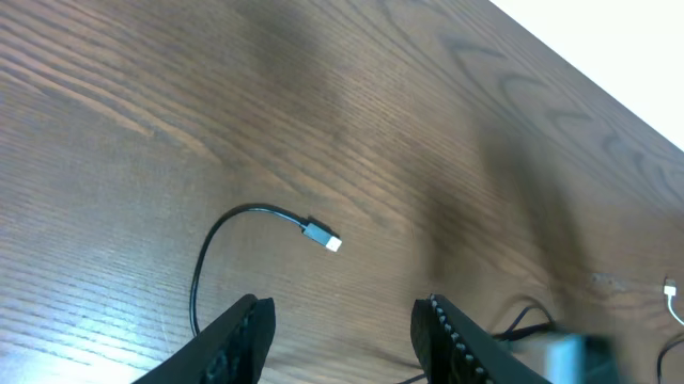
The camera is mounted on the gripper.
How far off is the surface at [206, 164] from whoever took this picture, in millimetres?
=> Relative to the camera, the surface at [206, 164] sits at a depth of 306 mm.
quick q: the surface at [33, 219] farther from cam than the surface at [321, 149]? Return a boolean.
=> false
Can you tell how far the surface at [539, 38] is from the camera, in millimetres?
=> The image puts the surface at [539, 38] at a depth of 511 mm.
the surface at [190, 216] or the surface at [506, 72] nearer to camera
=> Looking at the surface at [190, 216] and the surface at [506, 72], the camera sits closer to the surface at [190, 216].
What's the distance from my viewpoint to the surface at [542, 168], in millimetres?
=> The camera is separated from the surface at [542, 168] by 490 mm.
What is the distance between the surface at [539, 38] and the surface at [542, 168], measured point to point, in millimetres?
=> Measured in 3D, the distance from the surface at [539, 38] to the surface at [542, 168] is 195 mm.
